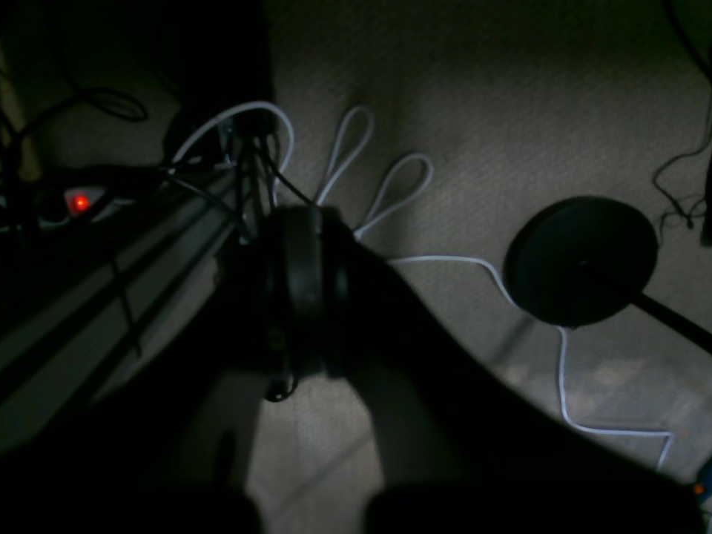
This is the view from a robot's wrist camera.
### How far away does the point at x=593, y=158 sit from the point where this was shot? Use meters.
About 0.625 meters.

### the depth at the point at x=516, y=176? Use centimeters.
About 62.4 centimeters.

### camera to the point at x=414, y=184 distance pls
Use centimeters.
About 61.1 centimeters.

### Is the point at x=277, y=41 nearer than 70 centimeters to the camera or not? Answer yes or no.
Yes.

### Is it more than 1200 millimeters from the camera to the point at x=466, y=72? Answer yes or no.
No.

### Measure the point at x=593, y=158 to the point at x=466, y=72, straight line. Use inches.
About 9.0 inches.

